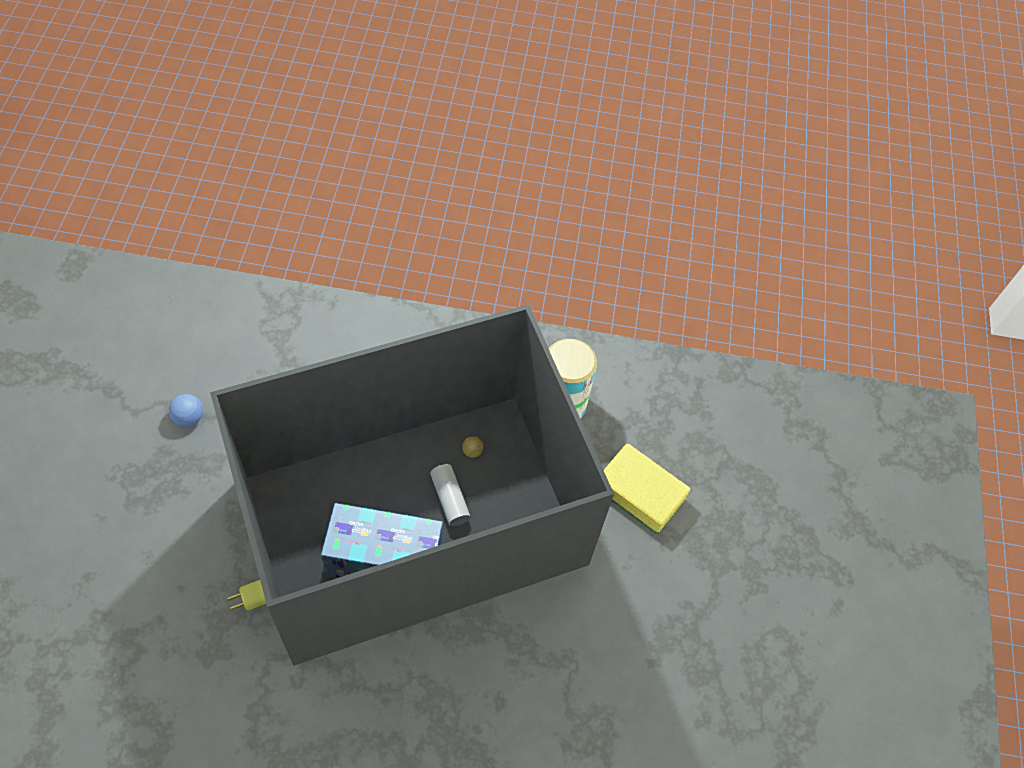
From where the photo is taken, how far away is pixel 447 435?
4.615 feet

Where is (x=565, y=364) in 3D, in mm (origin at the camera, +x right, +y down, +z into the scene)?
(68, -25, 1334)

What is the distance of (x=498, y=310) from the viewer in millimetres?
2424

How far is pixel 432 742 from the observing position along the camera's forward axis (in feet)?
3.975

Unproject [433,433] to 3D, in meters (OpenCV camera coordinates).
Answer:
(-0.105, 0.066, 1.407)

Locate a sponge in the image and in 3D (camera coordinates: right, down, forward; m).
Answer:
(644, 488), at (0.169, 0.134, 1.349)

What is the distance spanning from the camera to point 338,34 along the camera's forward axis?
2839 mm

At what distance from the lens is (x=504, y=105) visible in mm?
2746

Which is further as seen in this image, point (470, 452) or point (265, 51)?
point (265, 51)

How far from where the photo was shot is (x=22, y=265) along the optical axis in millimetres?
1505

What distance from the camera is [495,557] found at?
1177 millimetres

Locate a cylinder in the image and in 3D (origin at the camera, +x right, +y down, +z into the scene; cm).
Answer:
(450, 495), at (-7.8, 14.1, 133.2)

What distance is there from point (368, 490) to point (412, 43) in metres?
1.818

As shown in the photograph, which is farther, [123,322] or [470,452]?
[123,322]

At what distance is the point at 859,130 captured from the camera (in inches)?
109.39

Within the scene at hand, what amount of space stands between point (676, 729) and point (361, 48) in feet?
6.997

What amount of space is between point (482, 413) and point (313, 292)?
31.0cm

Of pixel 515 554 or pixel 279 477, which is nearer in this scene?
pixel 515 554

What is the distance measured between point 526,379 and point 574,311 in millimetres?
1108
